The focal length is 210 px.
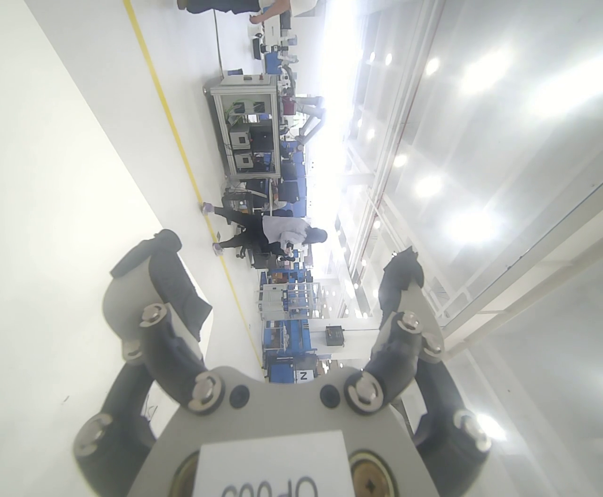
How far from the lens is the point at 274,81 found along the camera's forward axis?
2.974m

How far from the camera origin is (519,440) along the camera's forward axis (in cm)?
330.0

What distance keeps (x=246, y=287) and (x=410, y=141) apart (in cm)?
494.9

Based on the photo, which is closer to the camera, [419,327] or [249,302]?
[419,327]

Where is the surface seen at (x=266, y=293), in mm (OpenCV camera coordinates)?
(-656, 1293, 5817)

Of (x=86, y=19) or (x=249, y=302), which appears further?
(x=249, y=302)

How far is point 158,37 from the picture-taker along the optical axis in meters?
1.708

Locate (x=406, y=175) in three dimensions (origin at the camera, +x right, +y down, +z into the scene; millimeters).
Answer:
(2798, -1717, 5033)

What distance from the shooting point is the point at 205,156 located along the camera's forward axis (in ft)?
8.487

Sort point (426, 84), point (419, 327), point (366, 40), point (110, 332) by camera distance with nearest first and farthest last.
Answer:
point (419, 327)
point (110, 332)
point (426, 84)
point (366, 40)

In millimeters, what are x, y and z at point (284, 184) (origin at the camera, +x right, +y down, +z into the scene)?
(-98, -1068, 3591)

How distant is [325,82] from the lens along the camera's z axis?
17.832 ft

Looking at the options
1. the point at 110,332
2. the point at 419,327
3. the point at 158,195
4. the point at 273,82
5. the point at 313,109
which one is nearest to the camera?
the point at 419,327

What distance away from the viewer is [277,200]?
3.762 m

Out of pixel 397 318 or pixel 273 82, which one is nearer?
pixel 397 318

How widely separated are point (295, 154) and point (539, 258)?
3967mm

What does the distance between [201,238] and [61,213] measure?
7.366ft

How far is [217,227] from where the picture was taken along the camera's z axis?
296.4 centimetres

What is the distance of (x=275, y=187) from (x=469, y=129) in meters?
3.388

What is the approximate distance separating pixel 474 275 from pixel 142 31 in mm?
5488

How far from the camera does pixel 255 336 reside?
16.853 ft

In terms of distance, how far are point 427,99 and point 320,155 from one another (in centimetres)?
261.8

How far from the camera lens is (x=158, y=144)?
1700mm
